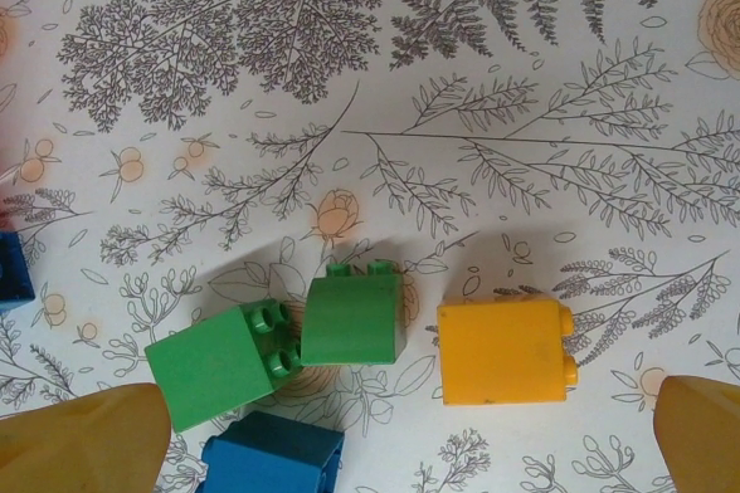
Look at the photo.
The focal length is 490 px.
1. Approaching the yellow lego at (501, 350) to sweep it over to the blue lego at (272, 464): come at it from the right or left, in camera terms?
right
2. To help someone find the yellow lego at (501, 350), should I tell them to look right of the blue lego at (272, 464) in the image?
yes
